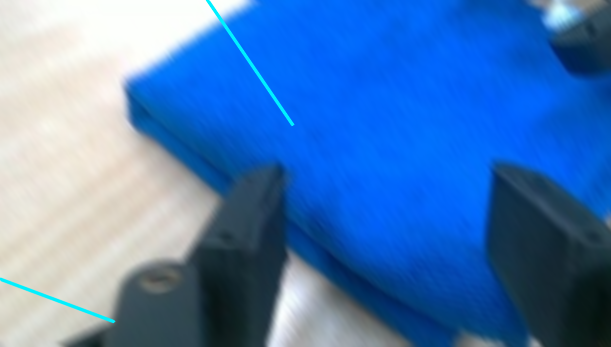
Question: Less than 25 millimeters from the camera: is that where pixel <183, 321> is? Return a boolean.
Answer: false

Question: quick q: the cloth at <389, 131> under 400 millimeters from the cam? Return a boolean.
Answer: true

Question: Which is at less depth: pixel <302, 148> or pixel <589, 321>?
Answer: pixel <589, 321>

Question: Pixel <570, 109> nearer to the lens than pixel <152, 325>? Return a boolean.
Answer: false

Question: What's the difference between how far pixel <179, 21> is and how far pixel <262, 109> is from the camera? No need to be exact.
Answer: roughly 65 millimeters

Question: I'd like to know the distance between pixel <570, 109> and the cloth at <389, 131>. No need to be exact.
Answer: roughly 68 millimeters

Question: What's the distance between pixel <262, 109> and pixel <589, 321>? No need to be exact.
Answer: roughly 110 millimeters

